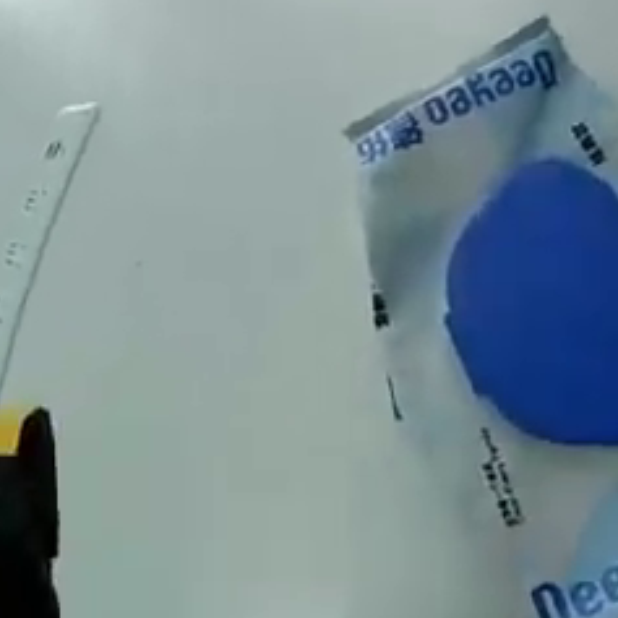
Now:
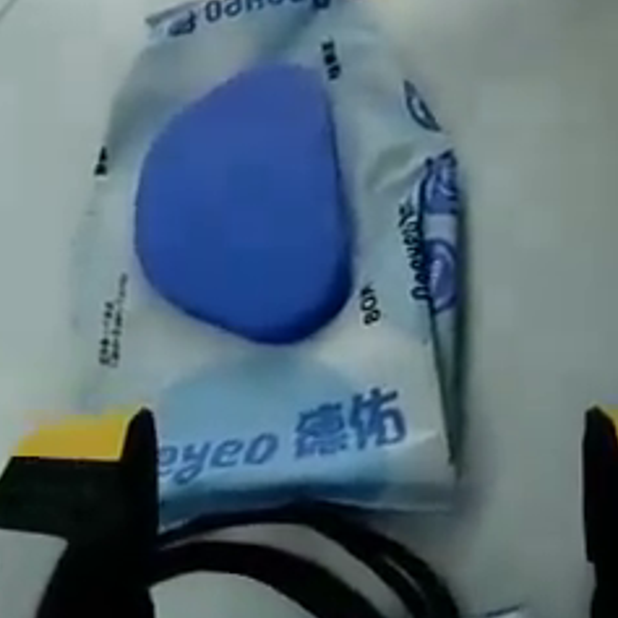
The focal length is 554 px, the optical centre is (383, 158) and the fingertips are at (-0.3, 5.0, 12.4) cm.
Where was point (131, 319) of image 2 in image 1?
[516, 471]
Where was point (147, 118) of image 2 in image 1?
[420, 250]
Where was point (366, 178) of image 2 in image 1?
out of view
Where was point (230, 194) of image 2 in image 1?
[559, 311]
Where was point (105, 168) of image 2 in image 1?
[387, 317]
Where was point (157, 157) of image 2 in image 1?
[460, 292]
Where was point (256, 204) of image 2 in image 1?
[598, 317]
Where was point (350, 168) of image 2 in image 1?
out of view
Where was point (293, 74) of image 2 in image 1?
[559, 167]
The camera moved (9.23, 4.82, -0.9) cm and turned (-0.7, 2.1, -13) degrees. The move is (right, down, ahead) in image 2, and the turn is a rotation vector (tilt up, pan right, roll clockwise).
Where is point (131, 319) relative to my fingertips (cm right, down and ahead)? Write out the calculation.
Match in image 1: (516, 471)
Lens distortion: too large to triangulate
Estimated depth ~ 16.1 cm
Right of the camera ~ -8.2 cm
Down from the camera ~ 5.2 cm
From the fingertips = (right, down, depth) - fingertips = (-8.2, 5.2, 16.1) - (-0.3, 5.0, 12.4) = (-7.9, 0.2, 3.7) cm
If I closed now, would that point be between the fingertips? no
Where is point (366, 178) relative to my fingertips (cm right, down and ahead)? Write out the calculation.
Match in image 1: out of view, so can't triangulate
Estimated depth ~ 18.3 cm
Right of the camera = (x - centre x) * depth / focal length = (366 - 383) * 18.3 / 554 = -0.6 cm
Down from the camera = (y - centre y) * depth / focal length = (178 - 158) * 18.3 / 554 = 0.7 cm
From the fingertips = (right, down, depth) - fingertips = (-0.6, 0.7, 18.3) - (-0.3, 5.0, 12.4) = (-0.3, -4.3, 5.9) cm
If I closed now, would that point be between the fingertips? no
